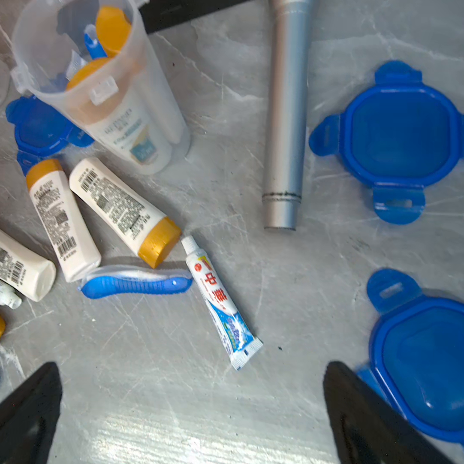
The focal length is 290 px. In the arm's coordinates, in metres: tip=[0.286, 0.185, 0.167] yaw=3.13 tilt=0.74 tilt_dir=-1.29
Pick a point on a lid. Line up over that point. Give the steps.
Lid: at (448, 363)
Spot straight below the gripper: (239, 326)
Gap right in the picture ≈ 0.141 m
Gap up in the picture ≈ -0.018 m
Picture right, in the arm's axes = (cos(yaw), sin(yaw)) = (cos(3.13), sin(3.13)) = (-1.000, 0.012)
Picture up, in the arm's axes = (-sin(yaw), cos(yaw)) = (-0.012, -1.000)
Move = gap right × picture right + gap up × picture up = 0.141 × (-1.000, 0.012) + (-0.018) × (-0.012, -1.000) = (-0.141, 0.020) m
New position = tip + move = (0.286, 0.185) + (-0.141, 0.020) = (0.145, 0.205) m
Length of the move = √((-0.141)² + 0.020²) = 0.142 m
Lined up before the move (within 0.02 m)? 0.142 ≥ 0.02, so no
